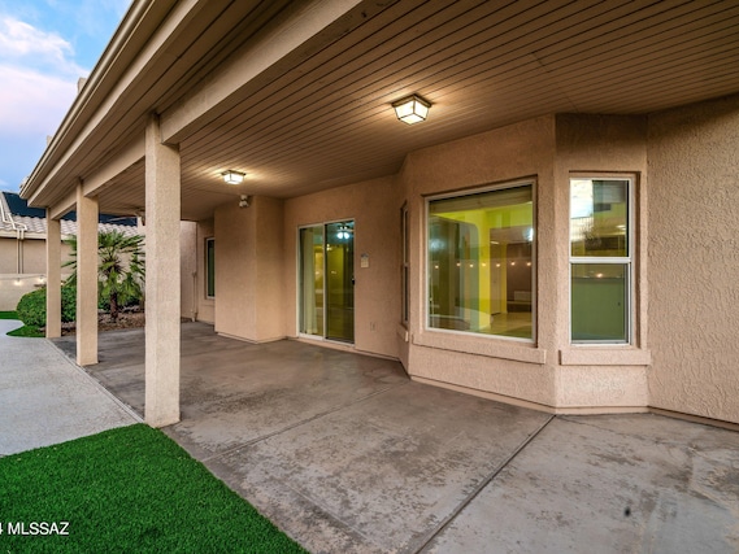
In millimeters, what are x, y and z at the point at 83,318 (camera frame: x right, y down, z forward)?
(-4165, 607, 5317)

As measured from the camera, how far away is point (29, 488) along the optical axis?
2227mm

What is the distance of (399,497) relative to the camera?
2196 millimetres

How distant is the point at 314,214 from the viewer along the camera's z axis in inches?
270

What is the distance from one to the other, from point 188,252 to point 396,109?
8.99 metres

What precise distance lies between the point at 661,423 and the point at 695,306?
1106mm

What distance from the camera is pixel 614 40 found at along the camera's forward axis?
2.35 metres

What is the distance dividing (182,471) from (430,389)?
267 centimetres

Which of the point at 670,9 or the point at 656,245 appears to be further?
the point at 656,245

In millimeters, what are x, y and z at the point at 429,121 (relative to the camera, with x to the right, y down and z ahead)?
(599, -1559, 3628)

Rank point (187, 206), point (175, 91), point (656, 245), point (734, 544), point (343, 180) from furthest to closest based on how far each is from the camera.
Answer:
point (187, 206) → point (343, 180) → point (656, 245) → point (175, 91) → point (734, 544)

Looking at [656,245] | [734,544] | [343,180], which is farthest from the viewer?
[343,180]

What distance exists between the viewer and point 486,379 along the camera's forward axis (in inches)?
154

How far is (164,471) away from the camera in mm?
2422

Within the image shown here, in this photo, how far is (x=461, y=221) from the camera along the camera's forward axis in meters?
4.33

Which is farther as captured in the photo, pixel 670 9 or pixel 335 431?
pixel 335 431

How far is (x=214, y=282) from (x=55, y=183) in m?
3.58

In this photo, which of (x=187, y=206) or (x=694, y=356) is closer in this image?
(x=694, y=356)

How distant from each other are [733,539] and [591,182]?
2931mm

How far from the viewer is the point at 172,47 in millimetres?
2383

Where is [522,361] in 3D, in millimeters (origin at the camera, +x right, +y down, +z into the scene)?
(1539, 848, 3632)

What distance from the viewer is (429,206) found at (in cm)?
458

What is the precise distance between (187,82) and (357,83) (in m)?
1.32
